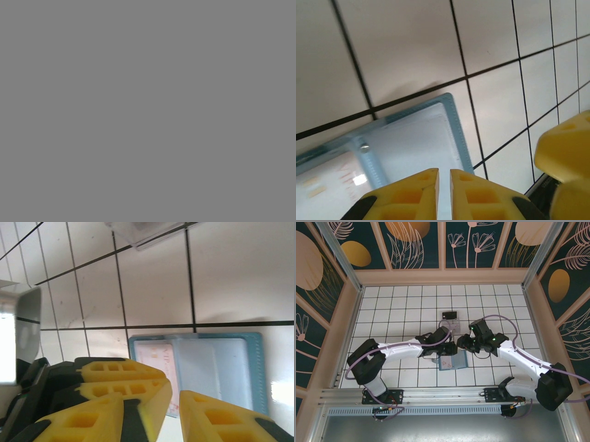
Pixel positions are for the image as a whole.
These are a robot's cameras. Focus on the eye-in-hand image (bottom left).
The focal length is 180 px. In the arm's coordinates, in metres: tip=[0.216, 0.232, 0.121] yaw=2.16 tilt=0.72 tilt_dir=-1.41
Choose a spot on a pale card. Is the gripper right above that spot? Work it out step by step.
Pale card: at (161, 359)
Spot straight below the gripper: (220, 351)
Offset right in the image ≈ -0.066 m
Offset up in the image ≈ -0.020 m
Image right, in the arm's axes = (cos(yaw), sin(yaw)) = (cos(2.16), sin(2.16)) = (-0.556, 0.831)
Image up, in the arm's axes = (-sin(yaw), cos(yaw)) = (-0.831, -0.556)
Move = offset right * image right + offset up * image up = -0.066 * (-0.556, 0.831) + (-0.020) * (-0.831, -0.556) = (0.053, -0.044) m
Goal = tip + move = (0.216, 0.232) + (0.053, -0.044) = (0.269, 0.188) m
Distance to move = sqrt(0.053^2 + (-0.044)^2) = 0.069 m
Lined up (within 0.02 m)? 0.069 >= 0.02, so no
